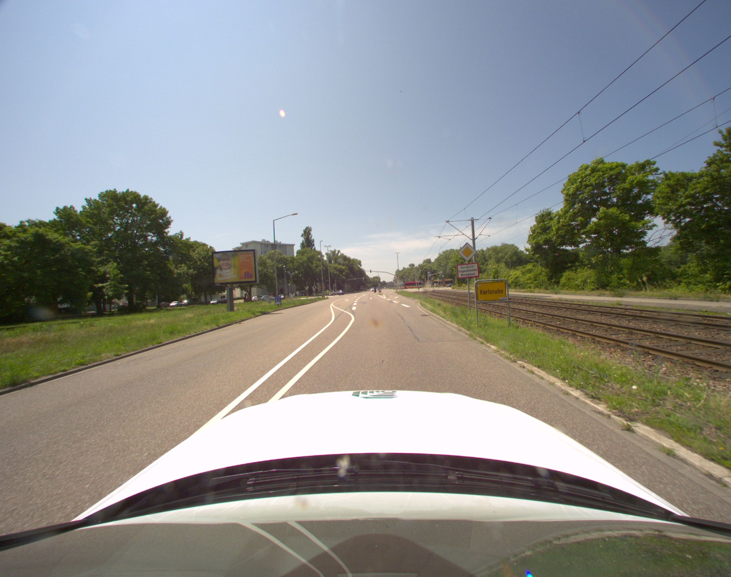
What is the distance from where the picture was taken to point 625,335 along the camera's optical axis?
7288 mm

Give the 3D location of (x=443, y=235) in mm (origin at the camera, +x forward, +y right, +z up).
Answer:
(24936, 6638, 4587)

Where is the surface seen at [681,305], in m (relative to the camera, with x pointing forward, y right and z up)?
(12.44, 14.15, -0.85)

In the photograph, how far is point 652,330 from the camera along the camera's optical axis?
703cm

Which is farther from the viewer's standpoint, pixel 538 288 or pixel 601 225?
pixel 538 288

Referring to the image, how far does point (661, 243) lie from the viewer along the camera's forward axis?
19.7 m

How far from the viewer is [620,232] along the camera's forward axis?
68.5 feet

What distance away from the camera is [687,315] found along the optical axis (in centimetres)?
945

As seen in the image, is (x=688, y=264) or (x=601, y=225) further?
(x=601, y=225)

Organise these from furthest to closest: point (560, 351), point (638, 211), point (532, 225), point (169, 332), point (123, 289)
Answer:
point (123, 289)
point (532, 225)
point (638, 211)
point (169, 332)
point (560, 351)

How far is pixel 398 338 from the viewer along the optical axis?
8.23 meters

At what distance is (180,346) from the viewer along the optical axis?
8.96 meters

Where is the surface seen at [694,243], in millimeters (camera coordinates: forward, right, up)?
(17592, 20823, 2731)

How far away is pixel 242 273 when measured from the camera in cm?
2238

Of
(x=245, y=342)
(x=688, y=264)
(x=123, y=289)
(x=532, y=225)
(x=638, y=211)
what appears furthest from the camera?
(x=123, y=289)

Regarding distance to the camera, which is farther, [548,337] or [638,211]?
[638,211]

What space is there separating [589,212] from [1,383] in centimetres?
3192

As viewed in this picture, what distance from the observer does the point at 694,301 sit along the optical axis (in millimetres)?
14448

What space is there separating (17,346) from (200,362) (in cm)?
776

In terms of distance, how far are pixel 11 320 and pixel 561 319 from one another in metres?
60.2

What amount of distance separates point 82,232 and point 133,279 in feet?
34.0

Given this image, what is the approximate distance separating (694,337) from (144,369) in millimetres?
12127

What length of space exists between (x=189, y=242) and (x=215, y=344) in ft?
174
